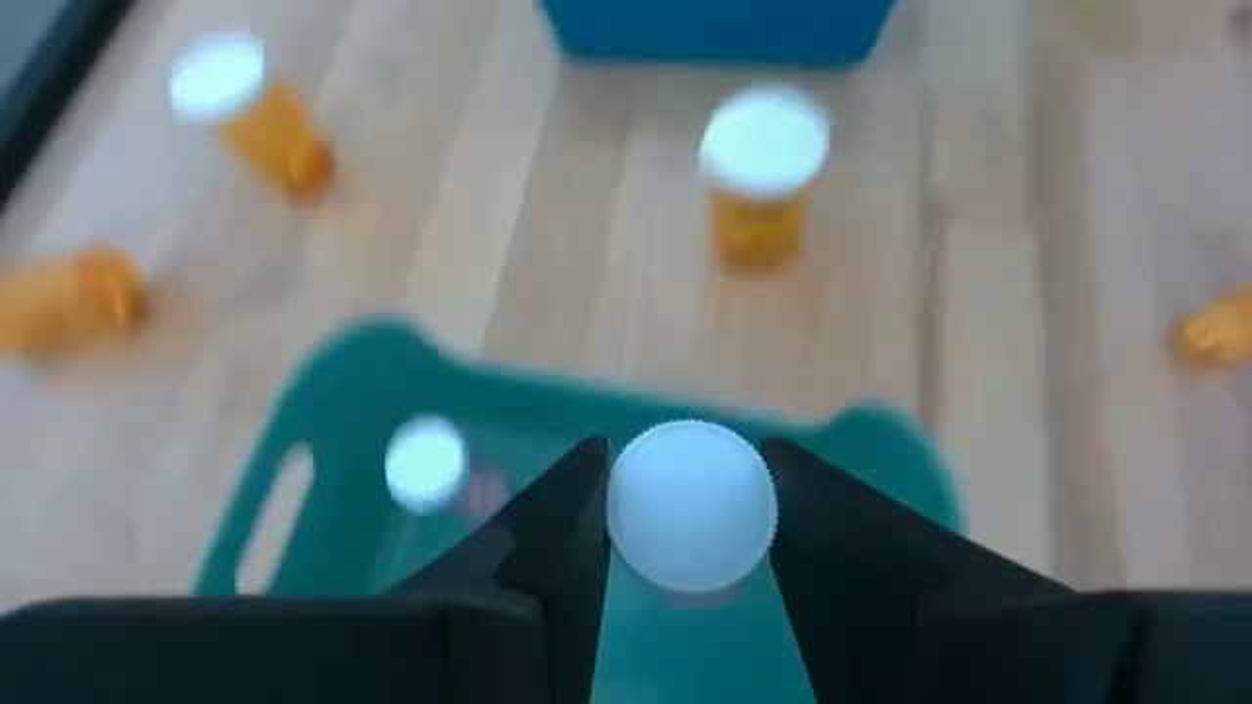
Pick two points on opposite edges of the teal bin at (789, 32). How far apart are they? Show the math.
Physical size ~ 16.1 cm
Opposite edges: (554, 33), (881, 33)
Apparent size = 881 - 554 = 327 px
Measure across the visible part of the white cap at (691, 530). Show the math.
Physical size ~ 2.5 cm
Opposite edges: (691, 421), (691, 593)
Apparent size = 593 - 421 = 172 px
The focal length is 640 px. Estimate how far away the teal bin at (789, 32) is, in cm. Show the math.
Distance = focal length * physical size / apparent size = 640 * 16.1 / 327 = 31.5 cm
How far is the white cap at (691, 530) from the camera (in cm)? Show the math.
Distance = focal length * physical size / apparent size = 640 * 2.5 / 172 = 9.3 cm
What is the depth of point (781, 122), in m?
0.231
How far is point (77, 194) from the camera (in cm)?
35.0
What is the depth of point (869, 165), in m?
0.298
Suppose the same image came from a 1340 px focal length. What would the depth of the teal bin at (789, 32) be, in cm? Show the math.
Distance = focal length * physical size / apparent size = 1340 * 16.1 / 327 = 66.0 cm
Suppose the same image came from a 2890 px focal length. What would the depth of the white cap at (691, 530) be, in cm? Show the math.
Distance = focal length * physical size / apparent size = 2890 * 2.5 / 172 = 42.0 cm
